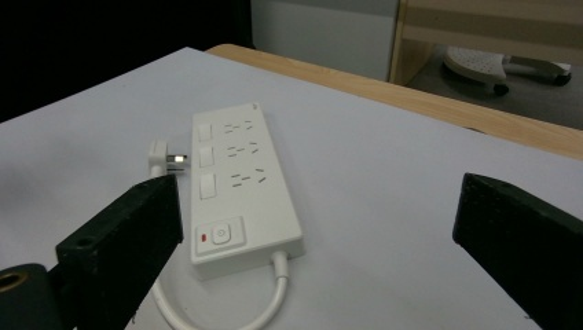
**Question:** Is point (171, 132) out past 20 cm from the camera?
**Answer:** yep

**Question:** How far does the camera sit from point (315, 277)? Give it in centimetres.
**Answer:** Approximately 22.6 cm.

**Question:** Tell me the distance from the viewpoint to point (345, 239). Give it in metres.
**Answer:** Around 0.248 m.

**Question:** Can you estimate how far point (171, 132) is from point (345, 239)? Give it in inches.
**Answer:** Around 10.5 in.

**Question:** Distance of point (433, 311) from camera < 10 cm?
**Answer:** nope

